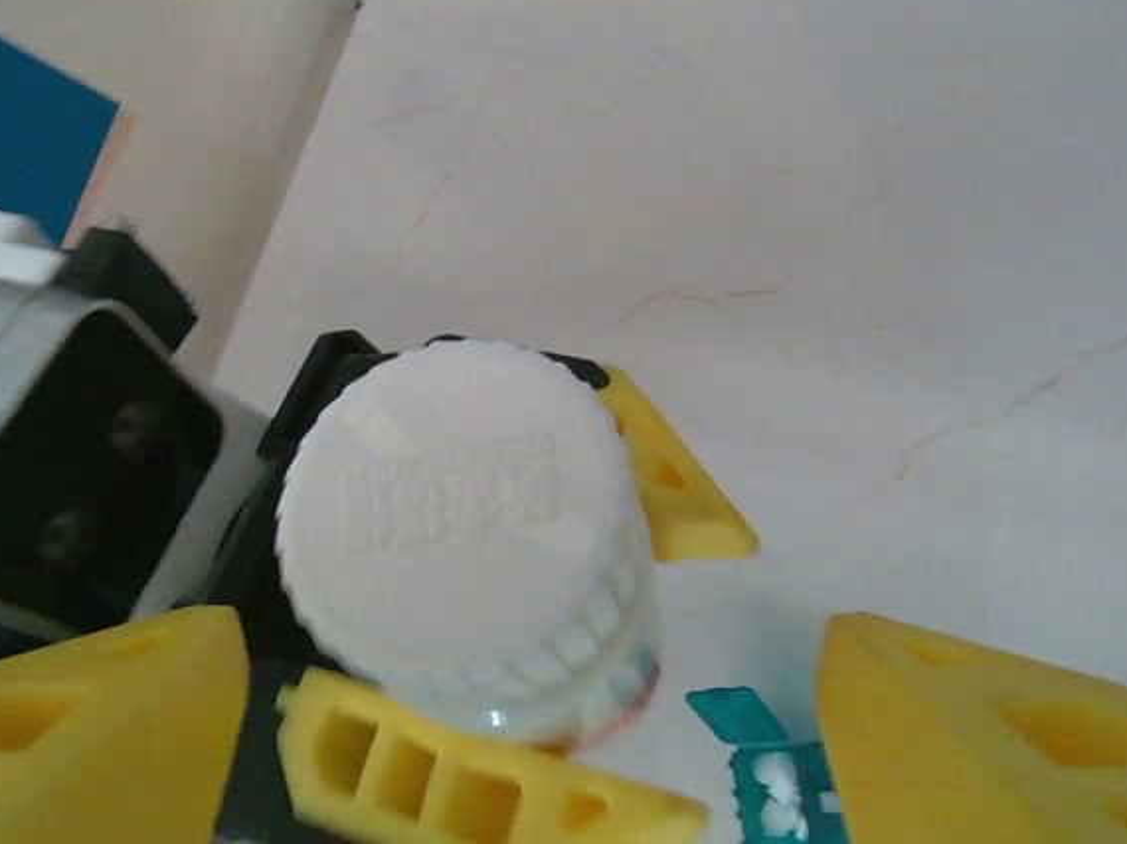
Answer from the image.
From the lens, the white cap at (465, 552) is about 3 in away.
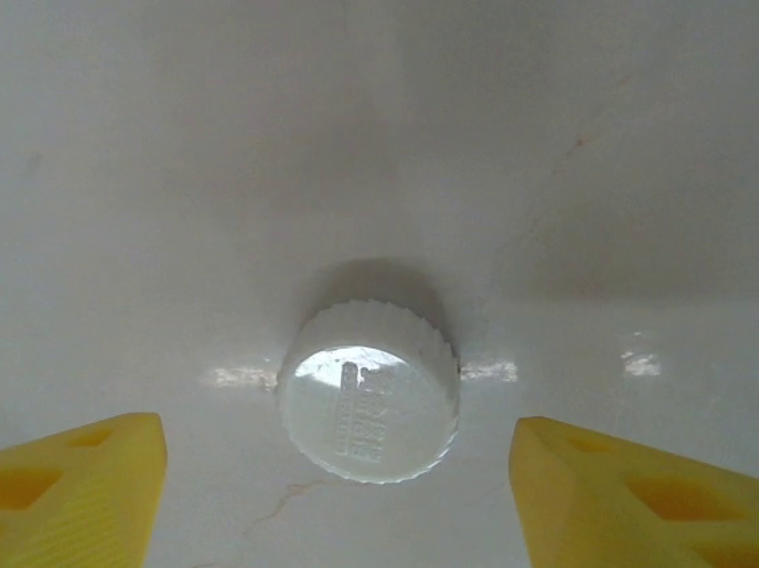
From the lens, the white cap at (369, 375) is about 4 in away.
